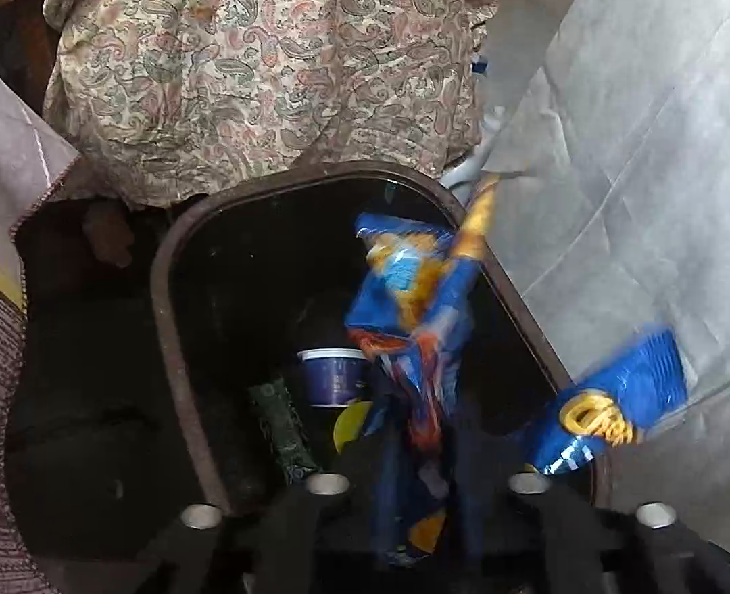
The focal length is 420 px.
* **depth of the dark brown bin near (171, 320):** 8 inches
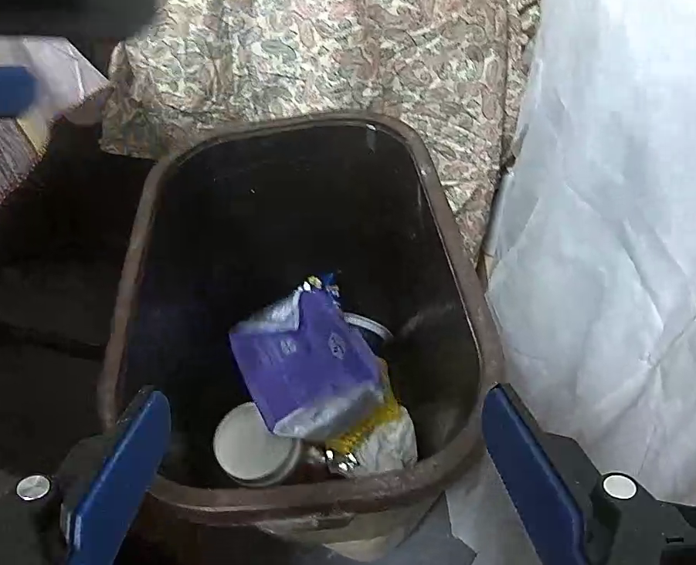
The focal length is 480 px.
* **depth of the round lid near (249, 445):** 13 inches
